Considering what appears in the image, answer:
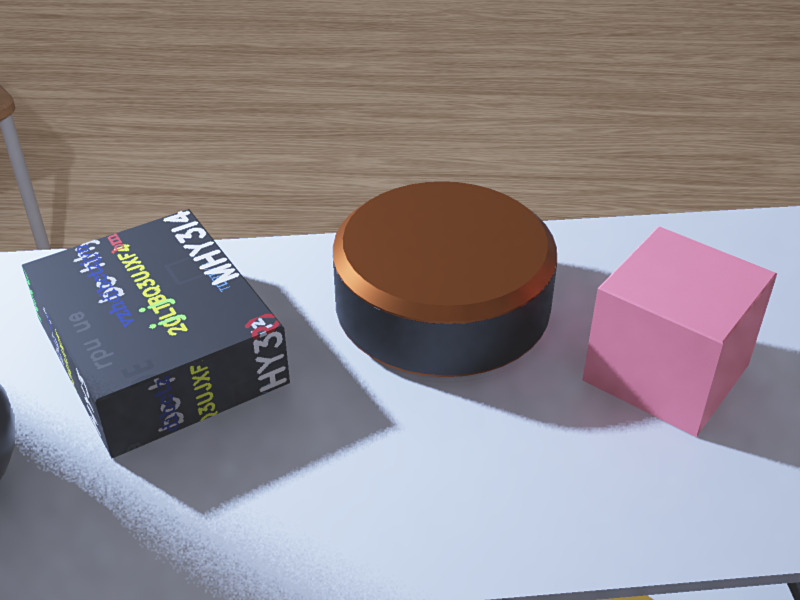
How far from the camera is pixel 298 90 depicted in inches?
115.29

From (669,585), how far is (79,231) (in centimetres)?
228.2

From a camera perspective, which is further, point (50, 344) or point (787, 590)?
point (787, 590)

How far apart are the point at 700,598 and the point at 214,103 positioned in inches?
99.57

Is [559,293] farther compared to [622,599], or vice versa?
[622,599]

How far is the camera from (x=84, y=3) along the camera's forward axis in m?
3.394

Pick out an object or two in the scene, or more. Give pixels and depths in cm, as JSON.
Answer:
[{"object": "can", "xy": [444, 278], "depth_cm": 35.5}, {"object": "cube", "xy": [676, 328], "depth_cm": 32.3}]

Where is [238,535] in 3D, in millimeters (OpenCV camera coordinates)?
(-51, 74, 313)

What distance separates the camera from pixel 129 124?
2.782 m

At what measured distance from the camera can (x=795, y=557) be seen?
306 millimetres

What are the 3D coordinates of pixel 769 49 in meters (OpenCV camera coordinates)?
(1.165, -0.790, 3.124)

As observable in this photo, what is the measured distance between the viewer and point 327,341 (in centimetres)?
38.1

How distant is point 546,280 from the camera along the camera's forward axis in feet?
1.177

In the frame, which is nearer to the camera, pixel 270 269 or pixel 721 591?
pixel 270 269

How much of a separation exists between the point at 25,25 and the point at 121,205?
1159 mm

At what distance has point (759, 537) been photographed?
1.023ft

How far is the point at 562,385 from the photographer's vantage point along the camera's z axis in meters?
0.363

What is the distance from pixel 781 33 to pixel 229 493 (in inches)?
129.68
